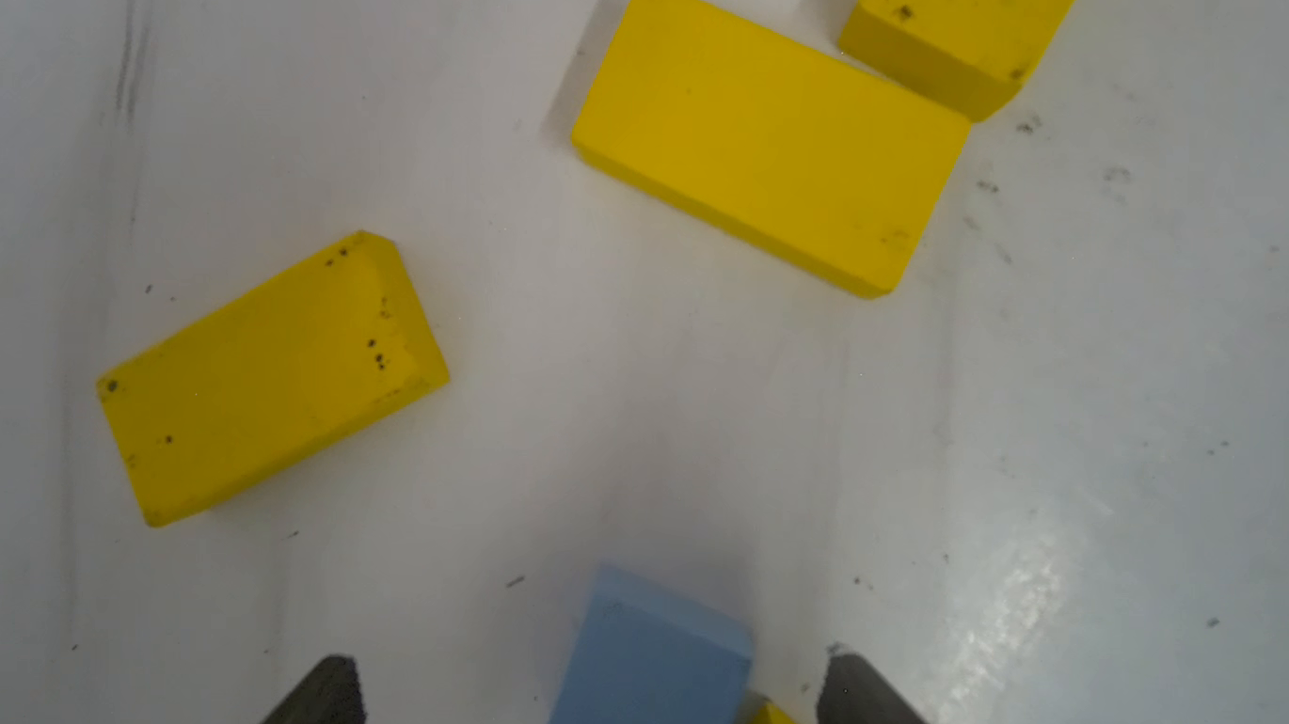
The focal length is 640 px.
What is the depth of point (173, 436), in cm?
11.8
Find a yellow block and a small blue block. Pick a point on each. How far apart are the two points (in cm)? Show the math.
Yellow block: pixel (316, 353), depth ≈ 11.4 cm
Small blue block: pixel (661, 658), depth ≈ 10.7 cm
Gap across the image ≈ 7.8 cm
Depth gap = 11.4 - 10.7 = 0.7 cm
Distance = √(gap across the image² + depth gap²) = √(7.8² + 0.7²) = 7.8 cm
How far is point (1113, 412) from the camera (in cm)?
10.9
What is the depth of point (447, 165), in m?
0.128
